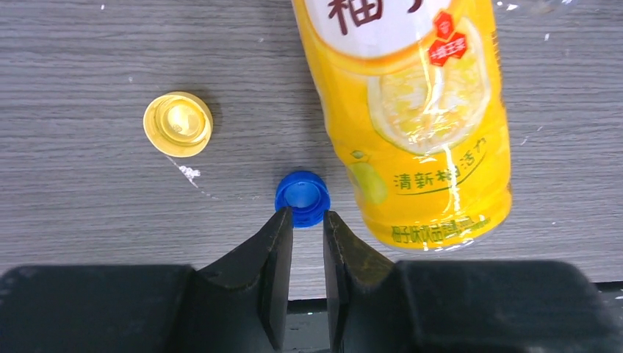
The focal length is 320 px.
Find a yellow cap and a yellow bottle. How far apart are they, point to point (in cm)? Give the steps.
Yellow cap: at (178, 123), depth ≈ 15.8 cm
Yellow bottle: at (403, 58), depth ≈ 10.0 cm
Gap in the image plane ≈ 9.6 cm
Depth gap = 15.8 - 10.0 = 5.8 cm
Distance = √(gap in the image plane² + depth gap²) = √(9.6² + 5.8²) = 11.2 cm
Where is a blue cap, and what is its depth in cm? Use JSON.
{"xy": [301, 189], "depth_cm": 17.4}
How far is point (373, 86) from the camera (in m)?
0.106
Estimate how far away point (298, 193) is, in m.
0.174
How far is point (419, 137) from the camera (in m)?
0.110
